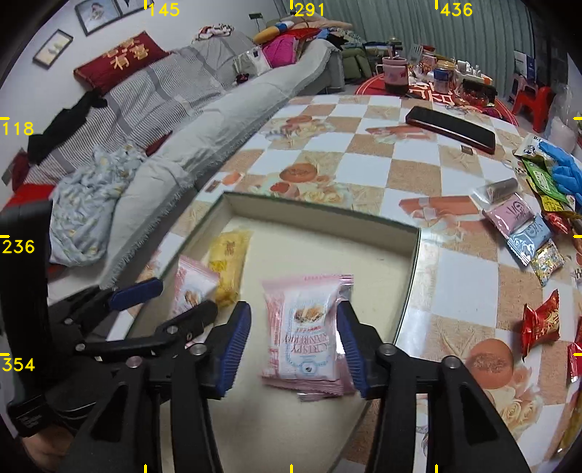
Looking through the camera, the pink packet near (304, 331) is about 0.15 m away.
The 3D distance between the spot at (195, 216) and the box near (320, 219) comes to 0.18 m.
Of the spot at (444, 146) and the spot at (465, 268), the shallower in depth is the spot at (465, 268).
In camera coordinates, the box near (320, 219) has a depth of 0.20 m.
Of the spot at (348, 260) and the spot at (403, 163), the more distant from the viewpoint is the spot at (403, 163).
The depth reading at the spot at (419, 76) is 0.66 m.
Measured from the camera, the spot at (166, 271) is 0.20 m away.
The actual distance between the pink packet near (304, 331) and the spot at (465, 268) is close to 0.15 m.
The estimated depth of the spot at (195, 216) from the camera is 0.29 m.
